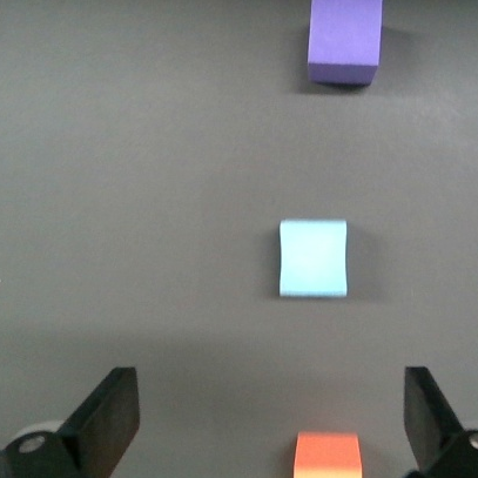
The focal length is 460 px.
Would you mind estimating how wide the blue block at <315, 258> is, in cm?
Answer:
roughly 6.3cm
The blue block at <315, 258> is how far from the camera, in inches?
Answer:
16.9in or so.
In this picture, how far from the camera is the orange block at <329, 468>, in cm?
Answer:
Roughly 40.9cm.
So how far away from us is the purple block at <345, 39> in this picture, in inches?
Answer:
15.6in or so.
